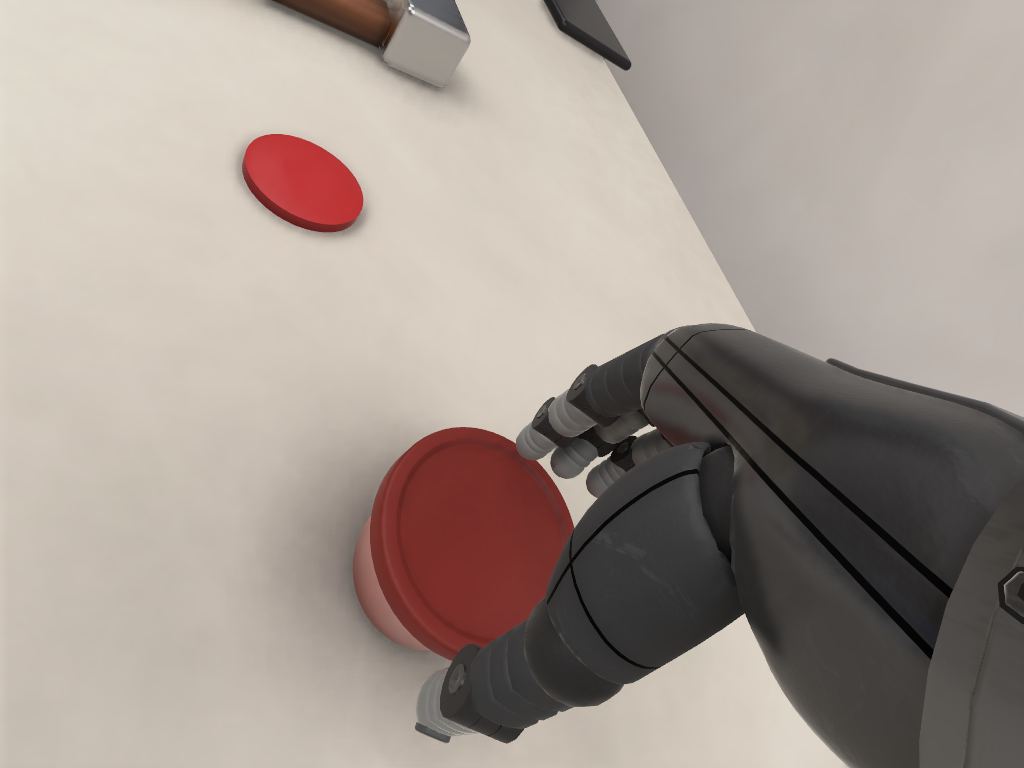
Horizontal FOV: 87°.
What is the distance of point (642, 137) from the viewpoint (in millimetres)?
656

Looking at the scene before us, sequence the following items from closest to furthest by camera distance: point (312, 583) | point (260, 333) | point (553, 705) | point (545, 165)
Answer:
point (553, 705), point (312, 583), point (260, 333), point (545, 165)

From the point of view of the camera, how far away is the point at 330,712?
175 millimetres

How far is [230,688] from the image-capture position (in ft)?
0.535

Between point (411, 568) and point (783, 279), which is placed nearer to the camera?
point (411, 568)

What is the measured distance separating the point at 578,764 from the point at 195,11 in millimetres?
422

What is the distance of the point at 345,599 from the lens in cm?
19.5

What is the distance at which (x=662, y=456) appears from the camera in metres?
0.081

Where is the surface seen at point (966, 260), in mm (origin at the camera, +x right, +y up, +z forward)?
(465, 126, 551)

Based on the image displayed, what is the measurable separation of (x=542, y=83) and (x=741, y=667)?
53.7cm

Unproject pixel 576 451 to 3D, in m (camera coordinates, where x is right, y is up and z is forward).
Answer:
(0.021, -0.022, 0.178)

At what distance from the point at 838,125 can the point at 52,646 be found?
0.808 m

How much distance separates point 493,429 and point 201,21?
27.8 centimetres

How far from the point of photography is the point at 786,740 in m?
0.293

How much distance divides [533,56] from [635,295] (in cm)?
31.5

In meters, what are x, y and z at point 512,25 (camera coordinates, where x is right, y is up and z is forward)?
(0.001, 0.387, 0.581)

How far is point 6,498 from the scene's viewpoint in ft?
0.507

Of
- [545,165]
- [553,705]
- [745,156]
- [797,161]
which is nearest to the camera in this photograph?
[553,705]

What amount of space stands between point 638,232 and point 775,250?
29.1 centimetres

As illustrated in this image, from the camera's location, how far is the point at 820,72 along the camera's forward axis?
2.155 feet

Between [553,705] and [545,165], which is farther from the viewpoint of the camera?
[545,165]

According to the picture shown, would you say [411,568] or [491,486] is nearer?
[411,568]

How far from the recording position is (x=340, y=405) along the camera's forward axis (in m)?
0.233
